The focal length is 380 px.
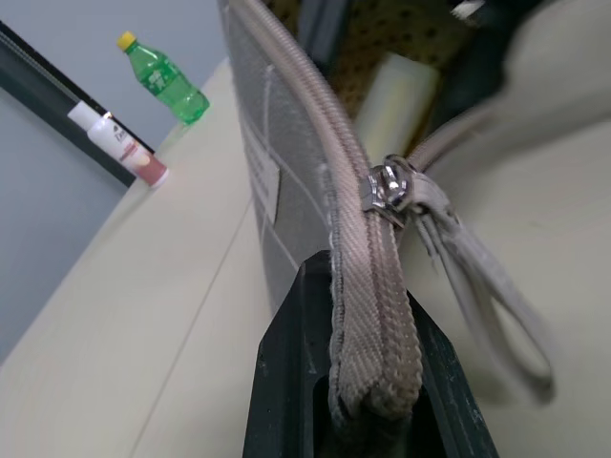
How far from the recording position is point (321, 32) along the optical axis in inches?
3.93

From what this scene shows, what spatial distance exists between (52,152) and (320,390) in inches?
36.40

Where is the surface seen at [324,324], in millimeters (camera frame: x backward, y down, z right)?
(-67, 17, 3)

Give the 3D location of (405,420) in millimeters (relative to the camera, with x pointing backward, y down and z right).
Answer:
(-57, 29, 15)

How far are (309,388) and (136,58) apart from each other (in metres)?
0.65

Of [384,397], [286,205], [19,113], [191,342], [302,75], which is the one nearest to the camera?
[384,397]

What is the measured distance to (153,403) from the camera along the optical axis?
0.26 meters

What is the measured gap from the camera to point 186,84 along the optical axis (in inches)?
24.30

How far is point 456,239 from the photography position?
8.5cm

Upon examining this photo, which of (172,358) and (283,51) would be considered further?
(172,358)

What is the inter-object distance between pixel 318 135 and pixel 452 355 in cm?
5.0

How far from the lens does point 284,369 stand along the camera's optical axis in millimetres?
62

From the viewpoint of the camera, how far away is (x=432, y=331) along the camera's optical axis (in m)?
0.07

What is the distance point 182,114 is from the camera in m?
0.63

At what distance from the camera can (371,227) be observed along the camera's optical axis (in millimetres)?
67

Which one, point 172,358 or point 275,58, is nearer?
point 275,58

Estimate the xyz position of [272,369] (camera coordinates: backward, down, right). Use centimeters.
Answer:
(-6.3, 2.3, -0.5)

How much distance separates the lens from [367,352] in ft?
0.19

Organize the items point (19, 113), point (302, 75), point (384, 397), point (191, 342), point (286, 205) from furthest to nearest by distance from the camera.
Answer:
point (19, 113) > point (191, 342) > point (286, 205) > point (302, 75) > point (384, 397)

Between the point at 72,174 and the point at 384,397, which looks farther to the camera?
the point at 72,174

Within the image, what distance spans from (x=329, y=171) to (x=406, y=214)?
0.02m

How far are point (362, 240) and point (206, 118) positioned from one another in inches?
25.22

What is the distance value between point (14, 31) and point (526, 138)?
0.92 m
